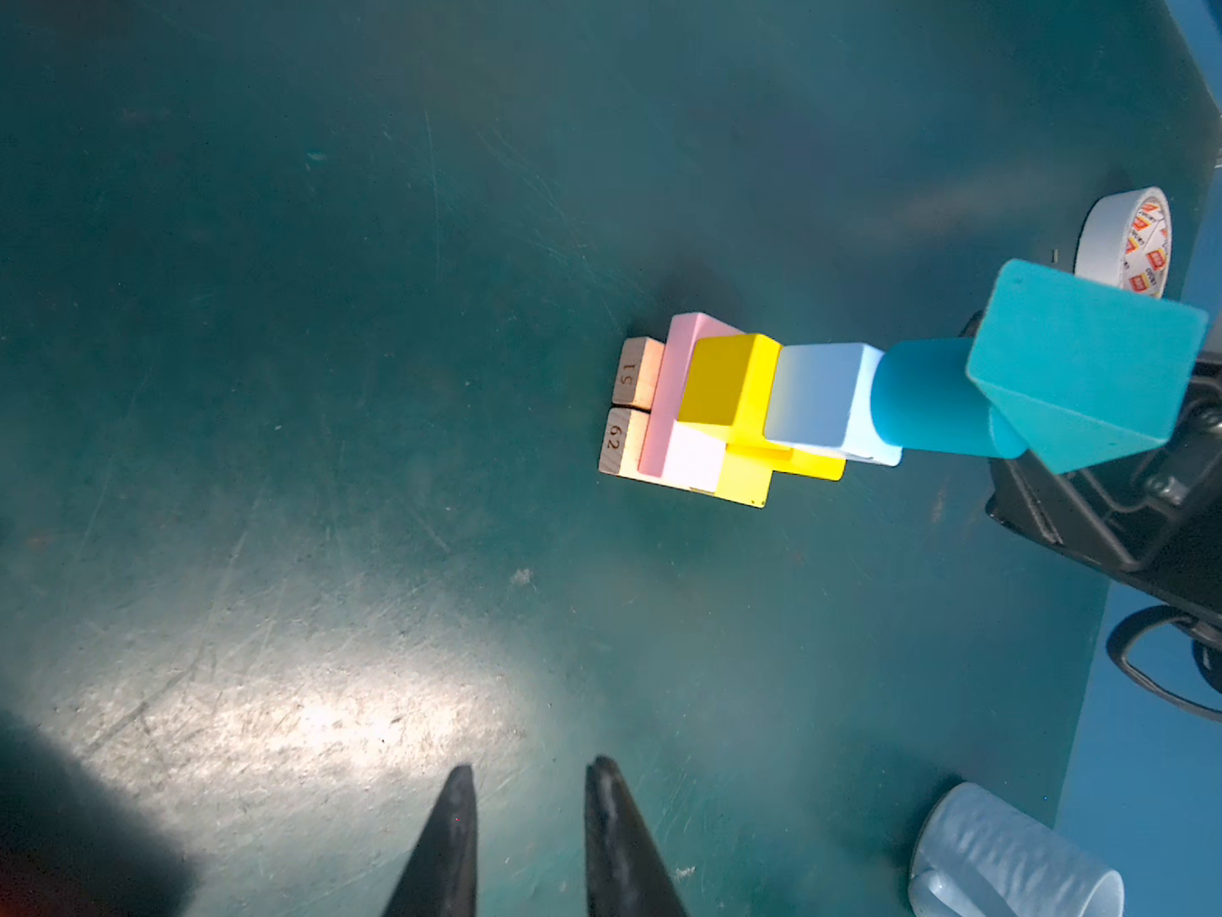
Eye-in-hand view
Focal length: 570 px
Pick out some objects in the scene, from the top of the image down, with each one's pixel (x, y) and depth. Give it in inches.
- white tape roll: [1125, 240], 15.5 in
- pink block: [686, 330], 8.4 in
- wooden number block: [641, 358], 8.7 in
- yellow block: [727, 391], 7.6 in
- light blue block: [820, 401], 6.8 in
- wooden number block: [625, 433], 8.7 in
- yellow block: [745, 479], 9.0 in

